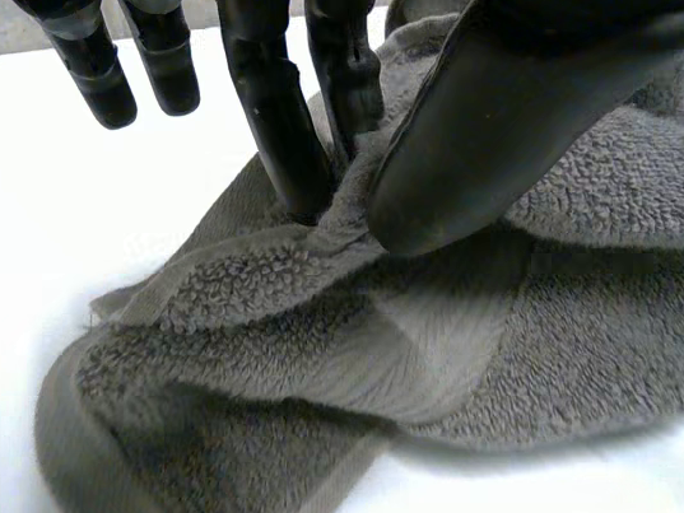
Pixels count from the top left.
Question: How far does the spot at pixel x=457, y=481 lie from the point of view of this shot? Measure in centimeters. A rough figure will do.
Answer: 20 centimeters

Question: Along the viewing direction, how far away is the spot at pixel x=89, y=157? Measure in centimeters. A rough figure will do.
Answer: 40 centimeters

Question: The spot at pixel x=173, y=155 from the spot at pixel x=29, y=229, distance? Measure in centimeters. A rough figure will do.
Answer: 12 centimeters

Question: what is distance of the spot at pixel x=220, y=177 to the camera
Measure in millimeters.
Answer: 379 millimeters

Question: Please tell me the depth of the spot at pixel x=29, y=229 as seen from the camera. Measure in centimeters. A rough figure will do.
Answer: 33 centimeters

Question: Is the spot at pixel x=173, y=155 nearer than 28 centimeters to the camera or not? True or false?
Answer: false

